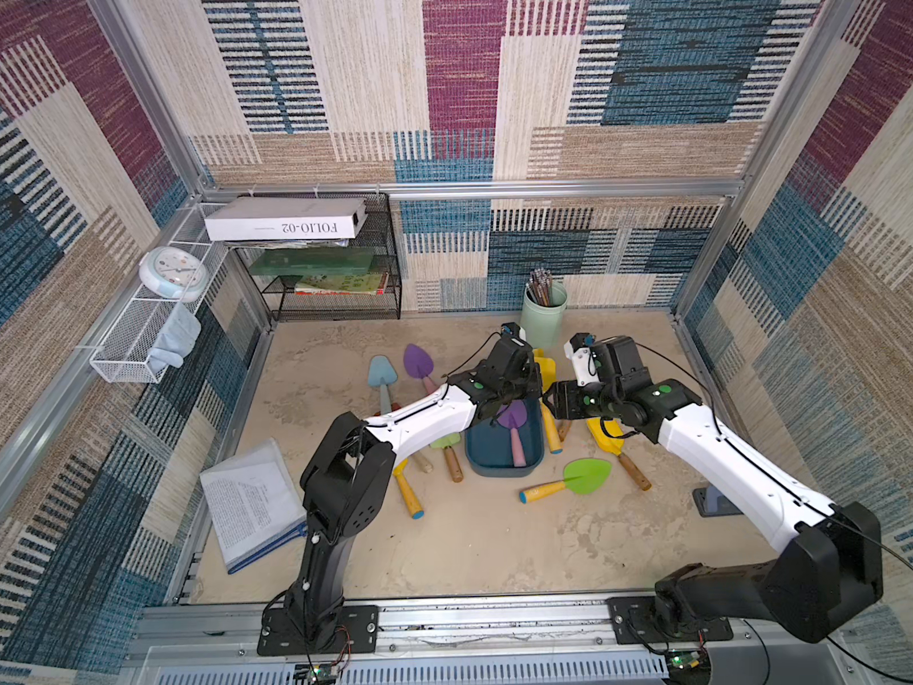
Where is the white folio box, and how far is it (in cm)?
(330, 217), 79.9 cm
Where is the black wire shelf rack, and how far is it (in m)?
(358, 281), 1.033 m
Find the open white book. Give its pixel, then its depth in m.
(267, 515), 0.875 m
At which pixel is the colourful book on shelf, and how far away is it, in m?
(367, 283), 1.026 m
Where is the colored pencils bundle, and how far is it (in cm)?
(540, 283), 105.2 cm
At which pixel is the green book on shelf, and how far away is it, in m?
(272, 262), 1.003 m
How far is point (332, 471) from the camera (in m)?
0.540
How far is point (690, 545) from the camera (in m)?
0.841
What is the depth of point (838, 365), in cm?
75.6
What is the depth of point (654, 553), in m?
0.831
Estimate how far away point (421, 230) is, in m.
1.069
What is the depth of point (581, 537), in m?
0.847
